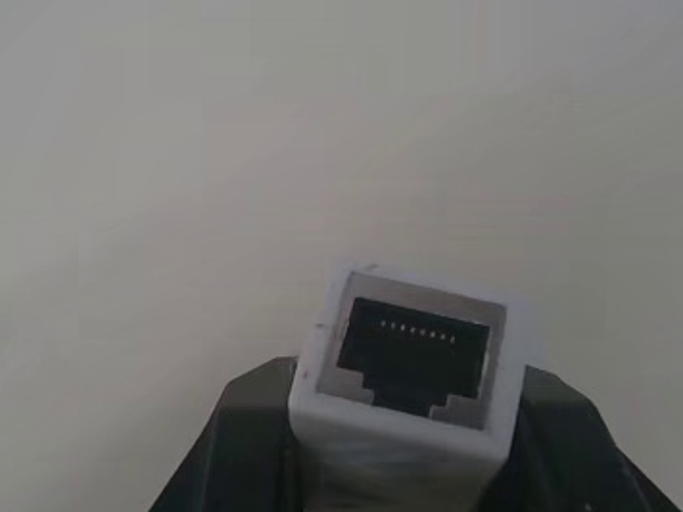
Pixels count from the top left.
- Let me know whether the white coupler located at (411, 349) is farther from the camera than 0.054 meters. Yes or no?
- Yes
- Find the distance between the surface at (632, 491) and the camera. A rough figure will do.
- About 6 centimeters
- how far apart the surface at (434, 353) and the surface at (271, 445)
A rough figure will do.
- About 2 centimeters
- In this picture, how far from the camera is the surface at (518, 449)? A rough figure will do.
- About 7 centimeters
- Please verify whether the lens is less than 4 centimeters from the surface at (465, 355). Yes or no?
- No
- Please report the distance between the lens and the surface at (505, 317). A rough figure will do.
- About 8 centimeters
